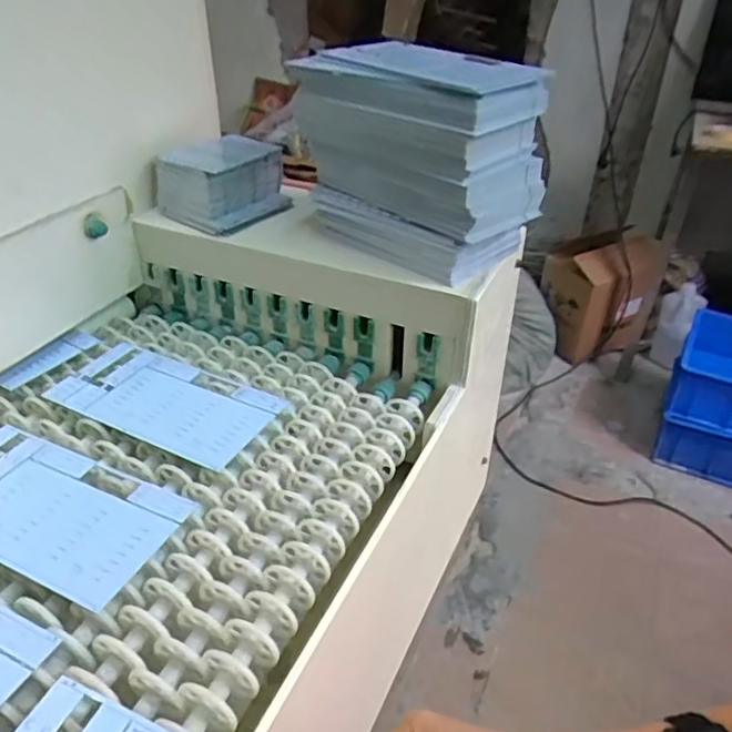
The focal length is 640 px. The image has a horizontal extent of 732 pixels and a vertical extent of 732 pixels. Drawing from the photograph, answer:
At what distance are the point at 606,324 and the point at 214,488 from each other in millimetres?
1693

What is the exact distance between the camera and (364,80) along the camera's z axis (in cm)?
58.7

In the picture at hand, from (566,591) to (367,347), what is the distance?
43.09 inches

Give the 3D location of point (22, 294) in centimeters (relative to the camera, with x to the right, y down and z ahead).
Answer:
(-35.7, -7.4, 66.4)

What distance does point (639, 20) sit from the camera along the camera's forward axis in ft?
3.943

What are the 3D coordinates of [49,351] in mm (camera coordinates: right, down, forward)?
(-341, -16, 686)

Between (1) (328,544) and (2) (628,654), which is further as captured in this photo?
(2) (628,654)

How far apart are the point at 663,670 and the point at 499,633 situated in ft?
1.119

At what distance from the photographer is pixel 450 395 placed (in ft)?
1.992

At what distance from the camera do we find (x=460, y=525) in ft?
2.950

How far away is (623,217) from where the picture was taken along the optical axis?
2.055 meters

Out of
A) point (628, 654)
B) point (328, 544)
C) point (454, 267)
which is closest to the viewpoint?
point (328, 544)

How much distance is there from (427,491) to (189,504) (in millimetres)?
461

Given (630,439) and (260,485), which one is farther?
(630,439)

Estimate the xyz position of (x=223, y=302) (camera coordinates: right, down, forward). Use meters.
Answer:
(-0.167, -0.075, 0.746)

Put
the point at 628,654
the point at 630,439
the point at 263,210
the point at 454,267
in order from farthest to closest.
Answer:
the point at 630,439, the point at 628,654, the point at 263,210, the point at 454,267

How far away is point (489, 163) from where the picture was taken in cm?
54.5

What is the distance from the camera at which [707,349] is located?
162.0 cm

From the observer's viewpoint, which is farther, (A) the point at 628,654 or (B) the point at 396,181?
(A) the point at 628,654

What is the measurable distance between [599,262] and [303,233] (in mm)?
1377

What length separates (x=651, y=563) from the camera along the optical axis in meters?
1.534

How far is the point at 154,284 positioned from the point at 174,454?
30.1 cm

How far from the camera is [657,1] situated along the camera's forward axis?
1199mm
